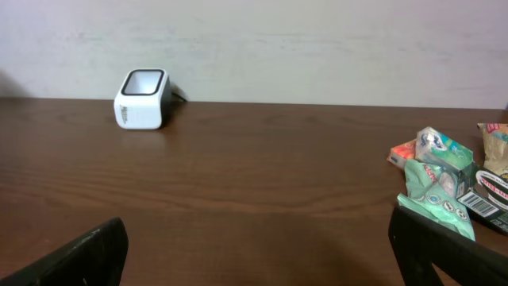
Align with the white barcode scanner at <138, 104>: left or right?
left

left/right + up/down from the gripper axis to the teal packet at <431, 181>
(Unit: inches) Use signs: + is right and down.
[8.7, 4.1]

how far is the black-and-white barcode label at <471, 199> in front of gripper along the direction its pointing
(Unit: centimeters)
15.8

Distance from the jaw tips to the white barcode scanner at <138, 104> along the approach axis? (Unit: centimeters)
38.0

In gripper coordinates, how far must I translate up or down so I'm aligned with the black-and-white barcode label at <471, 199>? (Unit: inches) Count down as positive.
4.1

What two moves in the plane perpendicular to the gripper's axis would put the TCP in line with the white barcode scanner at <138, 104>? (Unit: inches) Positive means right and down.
[-8.2, 2.4]

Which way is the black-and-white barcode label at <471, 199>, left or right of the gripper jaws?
right

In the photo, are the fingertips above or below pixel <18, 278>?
above

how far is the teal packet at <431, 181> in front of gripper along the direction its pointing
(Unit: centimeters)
19.8

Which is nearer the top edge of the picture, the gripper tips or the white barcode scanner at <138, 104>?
the white barcode scanner at <138, 104>

